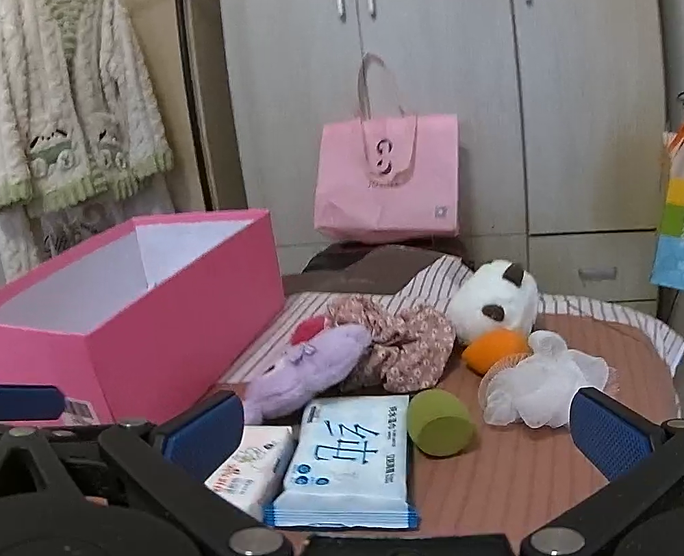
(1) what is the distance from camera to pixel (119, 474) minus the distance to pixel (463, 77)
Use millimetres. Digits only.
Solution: -993
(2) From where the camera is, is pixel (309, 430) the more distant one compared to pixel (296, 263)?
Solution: No.
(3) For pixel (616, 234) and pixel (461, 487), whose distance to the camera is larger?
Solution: pixel (616, 234)
